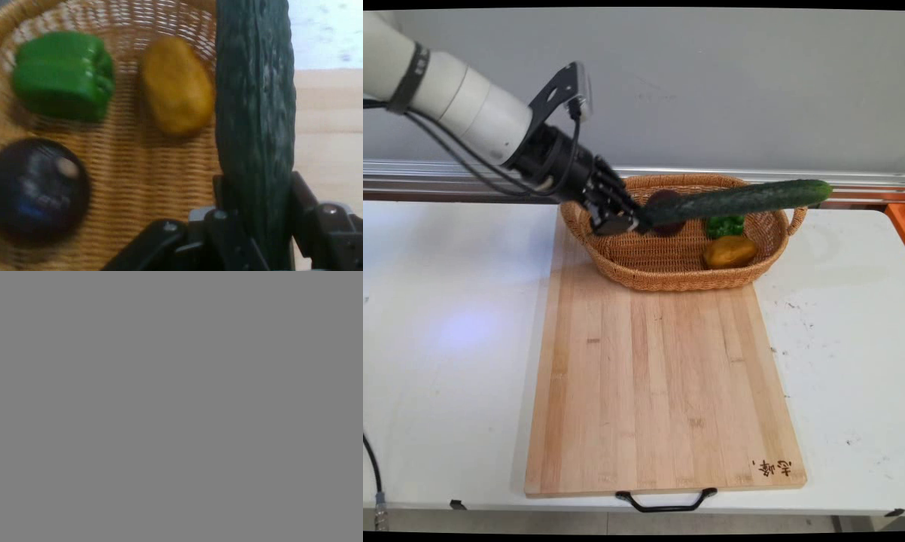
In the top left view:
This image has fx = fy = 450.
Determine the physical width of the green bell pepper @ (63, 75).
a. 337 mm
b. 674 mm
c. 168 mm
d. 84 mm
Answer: d.
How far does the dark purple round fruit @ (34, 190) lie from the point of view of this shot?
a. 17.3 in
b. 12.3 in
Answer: b.
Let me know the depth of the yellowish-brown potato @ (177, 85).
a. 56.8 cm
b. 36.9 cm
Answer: b.
